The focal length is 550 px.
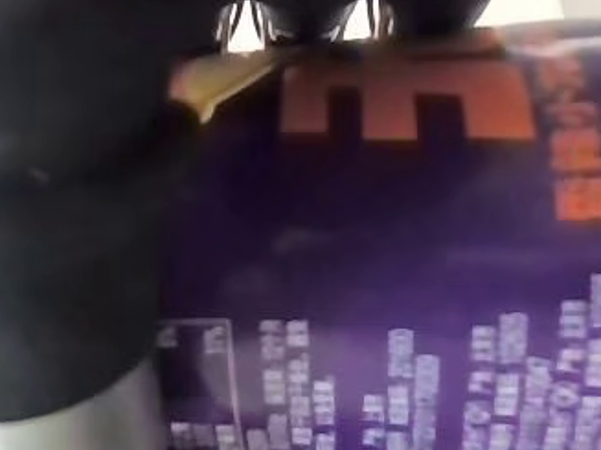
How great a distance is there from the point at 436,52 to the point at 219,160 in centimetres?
3.6

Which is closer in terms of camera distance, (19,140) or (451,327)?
(19,140)

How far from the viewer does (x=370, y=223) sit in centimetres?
7.5

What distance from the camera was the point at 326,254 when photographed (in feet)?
0.24

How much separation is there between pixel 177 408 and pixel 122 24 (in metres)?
0.05

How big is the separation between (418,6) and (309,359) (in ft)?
0.19

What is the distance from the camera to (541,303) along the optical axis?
74 millimetres

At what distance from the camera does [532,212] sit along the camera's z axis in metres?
0.07

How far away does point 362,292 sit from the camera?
7.4 cm

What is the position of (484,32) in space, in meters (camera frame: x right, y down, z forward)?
(0.027, -0.029, 0.094)

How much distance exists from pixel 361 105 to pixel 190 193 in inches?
1.06

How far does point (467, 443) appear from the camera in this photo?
0.259 feet

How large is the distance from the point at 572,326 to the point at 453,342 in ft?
0.04

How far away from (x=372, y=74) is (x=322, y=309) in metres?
0.04

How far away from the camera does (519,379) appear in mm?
76

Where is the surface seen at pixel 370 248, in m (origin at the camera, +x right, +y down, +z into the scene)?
(0.009, 0.003, 0.074)

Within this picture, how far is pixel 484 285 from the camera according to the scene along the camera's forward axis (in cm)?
7.4

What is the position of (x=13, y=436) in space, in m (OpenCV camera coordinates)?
(-0.034, 0.025, 0.060)

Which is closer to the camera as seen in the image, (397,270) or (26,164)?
(26,164)

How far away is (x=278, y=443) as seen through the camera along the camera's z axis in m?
0.08

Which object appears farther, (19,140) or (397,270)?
(397,270)
